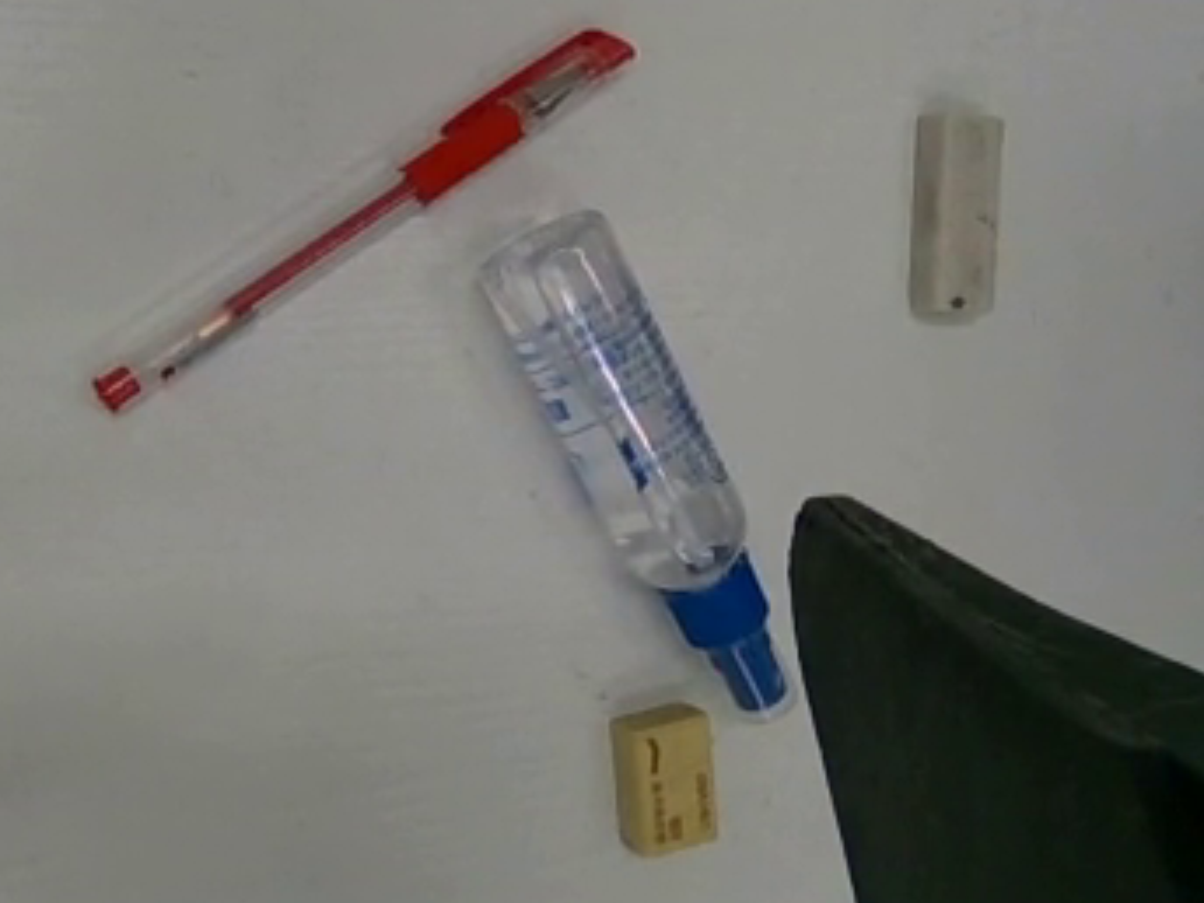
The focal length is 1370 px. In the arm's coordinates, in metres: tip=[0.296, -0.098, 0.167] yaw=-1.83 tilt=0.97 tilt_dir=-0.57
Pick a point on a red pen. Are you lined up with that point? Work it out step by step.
Red pen: pixel (365, 218)
Where the gripper would land if lowered vertically: (98, 452)
Offset right in the picture ~ 0.058 m
Offset up in the picture ~ 0.052 m
Picture right, in the arm's axes = (cos(yaw), sin(yaw)) = (cos(-1.83), sin(-1.83)) = (-0.256, -0.967)
Picture up, in the arm's axes = (-sin(yaw), cos(yaw)) = (0.967, -0.256)
Move = offset right * picture right + offset up * picture up = 0.058 * (-0.256, -0.967) + 0.052 * (0.967, -0.256) = (0.035, -0.069) m
New position = tip + move = (0.296, -0.098) + (0.035, -0.069) = (0.331, -0.167) m
Distance to move = sqrt(0.035**2 + (-0.069)**2) = 0.077 m
Lined up (within 0.02 m)? 0.077 >= 0.02, so no
